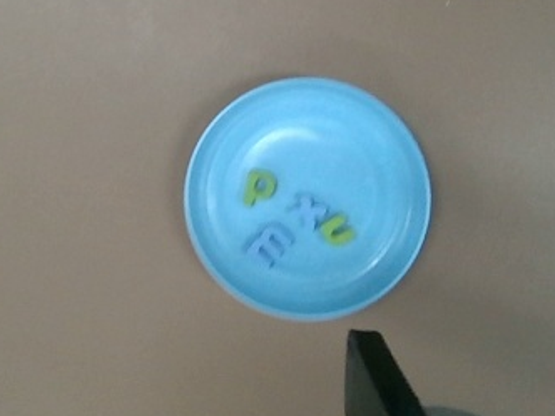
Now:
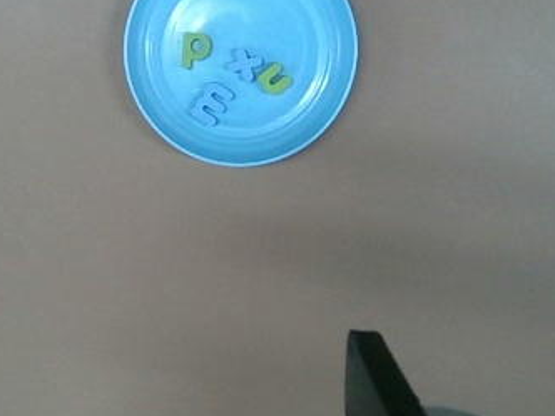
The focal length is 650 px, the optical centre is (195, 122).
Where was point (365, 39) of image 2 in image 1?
[439, 203]
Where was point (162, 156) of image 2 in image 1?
[210, 288]
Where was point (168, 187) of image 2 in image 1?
[210, 321]
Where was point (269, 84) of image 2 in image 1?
[331, 235]
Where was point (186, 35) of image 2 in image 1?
[252, 172]
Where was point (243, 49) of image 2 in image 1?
[309, 195]
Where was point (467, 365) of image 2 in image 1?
out of view
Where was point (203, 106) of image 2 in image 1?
[259, 246]
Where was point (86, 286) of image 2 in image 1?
[113, 405]
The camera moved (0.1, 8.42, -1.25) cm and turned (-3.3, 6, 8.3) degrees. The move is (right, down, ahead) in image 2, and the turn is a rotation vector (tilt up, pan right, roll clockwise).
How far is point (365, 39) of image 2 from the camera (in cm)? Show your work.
Same point in image 1: (439, 203)
Lens distortion: small
Corrected for the turn = (439, 203) rotated by (3.3, -6, -8.3) degrees = (369, 133)
Shift in y = 133 - 39 = 94 px
Pixels from centre = 133 - 122 = 11 px
Depth = (focal length * move down - pixels from centre * move ahead) / shift = (650 * 8.42 - 11 * (-1.25)) / 94 = (5473 - (-13.75)) / 94 = 5486.75 / 94 = 58.4 cm
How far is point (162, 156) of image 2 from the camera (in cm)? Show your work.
Same point in image 1: (210, 288)
Lens distortion: small
Corrected for the turn = (210, 288) rotated by (3.3, -6, -8.3) degrees = (163, 250)
Shift in y = 250 - 156 = 94 px
Pixels from centre = 250 - 122 = 128 px
Depth = (focal length * move down - pixels from centre * move ahead) / shift = (650 * 8.42 - 128 * (-1.25)) / 94 = (5473 - (-160)) / 94 = 5633 / 94 = 59.9 cm
